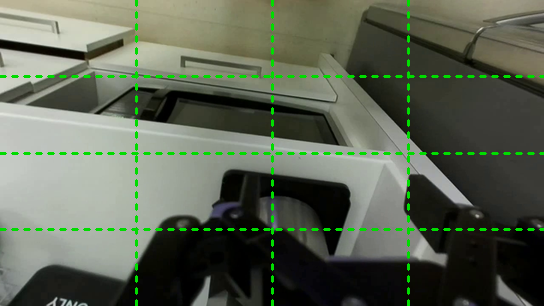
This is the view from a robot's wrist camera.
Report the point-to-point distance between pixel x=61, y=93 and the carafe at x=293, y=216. Roughly 0.610 m
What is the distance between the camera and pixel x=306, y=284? Roughly 0.076 m
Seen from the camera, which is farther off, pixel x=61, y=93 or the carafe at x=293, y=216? Pixel x=61, y=93
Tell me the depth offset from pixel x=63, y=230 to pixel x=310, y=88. Roughly 0.384 m
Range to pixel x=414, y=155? Roughly 0.485 m
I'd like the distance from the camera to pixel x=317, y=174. Roughly 0.521 m
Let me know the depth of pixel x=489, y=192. Roughly 0.457 m
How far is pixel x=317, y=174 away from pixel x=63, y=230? Roughly 0.471 m
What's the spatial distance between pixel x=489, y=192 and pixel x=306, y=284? Roughly 0.490 m
